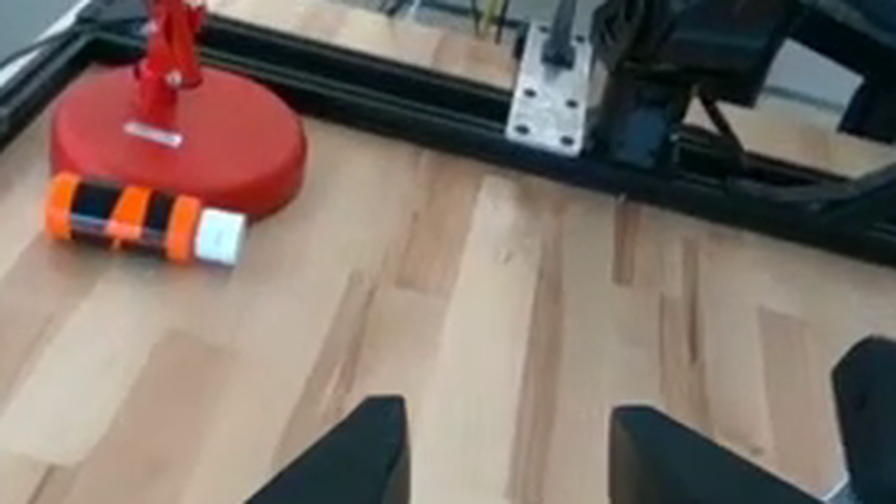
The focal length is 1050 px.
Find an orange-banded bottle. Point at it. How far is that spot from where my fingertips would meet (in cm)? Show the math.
Where the fingertips would meet: at (513, 444), depth ≈ 11.0 cm
Orange-banded bottle: at (131, 218), depth ≈ 53.3 cm
Forward = object depth - fingertip depth = 53.3 - 11.0 = 42.3 cm
Right of the fingertips ≈ -15.5 cm
Down from the fingertips ≈ -4.1 cm
Straight-line distance = sqrt(forward^2 + right^2 + down^2) = sqrt(42.3^2 + (-15.5)^2 + (-4.1)^2) = 45.2 cm
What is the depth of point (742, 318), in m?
0.606
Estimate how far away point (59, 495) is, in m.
0.422
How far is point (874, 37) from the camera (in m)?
0.842
